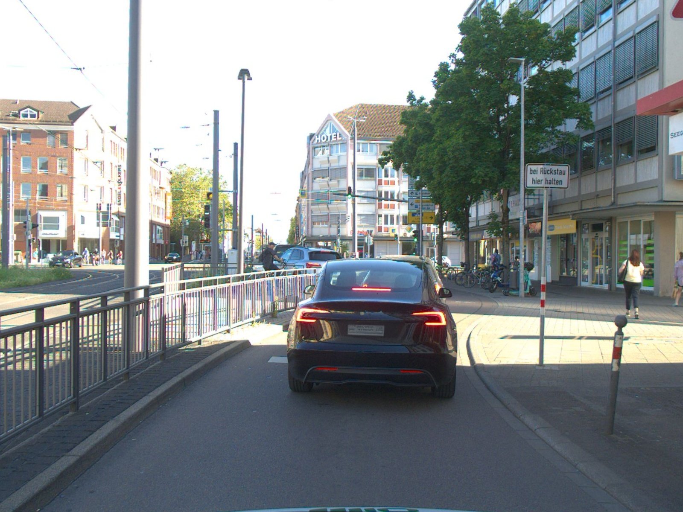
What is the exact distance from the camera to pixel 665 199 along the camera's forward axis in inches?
1020

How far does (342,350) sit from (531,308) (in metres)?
13.8

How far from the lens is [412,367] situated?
22.5ft

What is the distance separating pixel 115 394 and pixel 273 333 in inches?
228

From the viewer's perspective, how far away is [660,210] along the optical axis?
1017 inches

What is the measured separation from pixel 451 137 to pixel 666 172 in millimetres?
8892

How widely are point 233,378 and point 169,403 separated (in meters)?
1.58

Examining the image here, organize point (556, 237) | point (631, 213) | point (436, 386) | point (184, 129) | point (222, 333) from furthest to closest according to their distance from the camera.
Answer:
1. point (556, 237)
2. point (631, 213)
3. point (184, 129)
4. point (222, 333)
5. point (436, 386)

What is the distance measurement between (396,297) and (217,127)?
20.3 m

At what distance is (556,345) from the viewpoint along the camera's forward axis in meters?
11.6

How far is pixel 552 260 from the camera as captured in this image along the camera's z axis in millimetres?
36642

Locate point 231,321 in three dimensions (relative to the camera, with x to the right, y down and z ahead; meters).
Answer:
(-1.86, 1.06, 11.64)

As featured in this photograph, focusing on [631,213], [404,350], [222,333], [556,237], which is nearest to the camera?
[404,350]

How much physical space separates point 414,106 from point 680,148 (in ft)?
117

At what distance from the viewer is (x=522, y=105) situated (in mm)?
26244

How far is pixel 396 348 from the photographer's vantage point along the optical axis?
6826 millimetres

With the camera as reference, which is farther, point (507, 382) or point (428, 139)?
point (428, 139)

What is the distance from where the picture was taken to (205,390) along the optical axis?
7578 millimetres

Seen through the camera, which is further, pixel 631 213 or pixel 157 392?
pixel 631 213

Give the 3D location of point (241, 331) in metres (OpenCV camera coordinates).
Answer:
(-1.74, 1.24, 11.90)

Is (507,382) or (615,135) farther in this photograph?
(615,135)

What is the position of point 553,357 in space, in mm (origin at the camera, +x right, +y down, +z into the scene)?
(3136, 1432, 10266)

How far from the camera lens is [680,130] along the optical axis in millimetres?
9231
